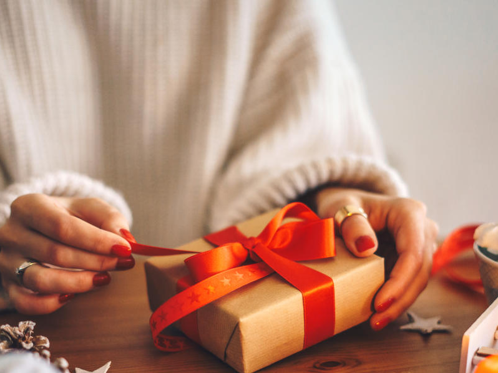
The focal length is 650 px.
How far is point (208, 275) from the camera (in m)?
0.500
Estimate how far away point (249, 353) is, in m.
0.471
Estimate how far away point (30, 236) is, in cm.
56.6
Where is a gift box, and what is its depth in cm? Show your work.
Pixel: (268, 297)
Opposite edges: (151, 307), (382, 277)
Span in the image = sqrt((382 - 151)**2 + (307 - 277)**2) = 233 px
Physical span ~ 17.8 cm
Depth = focal length * physical span / span in the image = 650 * 17.8 / 233 = 49.7 cm
